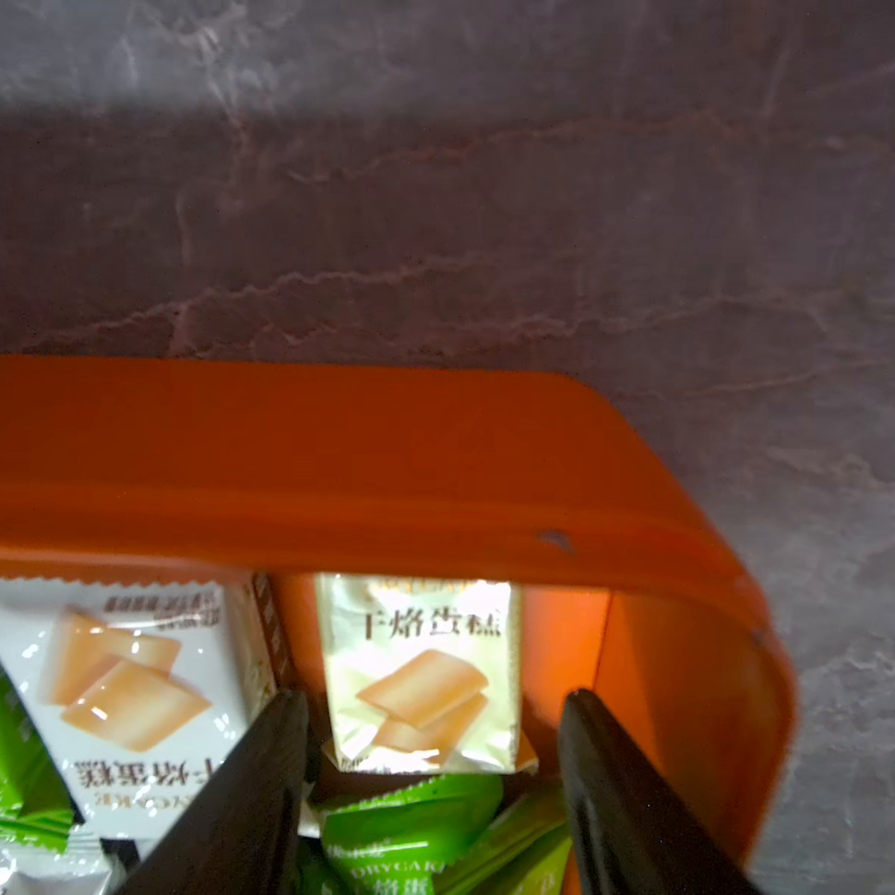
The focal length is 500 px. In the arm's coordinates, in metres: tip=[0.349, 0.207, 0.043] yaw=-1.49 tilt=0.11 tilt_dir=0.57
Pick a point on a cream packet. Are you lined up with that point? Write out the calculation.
Cream packet: at (422, 673)
Spot straight below the gripper: (433, 665)
Error right in the image ≈ -0.002 m
Error up in the image ≈ -0.002 m
Image right, in the arm's axes = (cos(yaw), sin(yaw)) = (cos(-1.49), sin(-1.49)) = (0.081, -0.997)
Image up, in the arm's axes = (-sin(yaw), cos(yaw)) = (0.997, 0.081)
Move = error right × image right + error up × image up = -0.002 × (0.081, -0.997) + (-0.002) × (0.997, 0.081) = (-0.002, 0.002) m
Goal = tip + move = (0.349, 0.207) + (-0.002, 0.002) = (0.347, 0.209) m
Length of the move = √((-0.002)² + 0.002²) = 0.003 m
Lined up (within 0.02 m)? 0.003 < 0.02, so yes
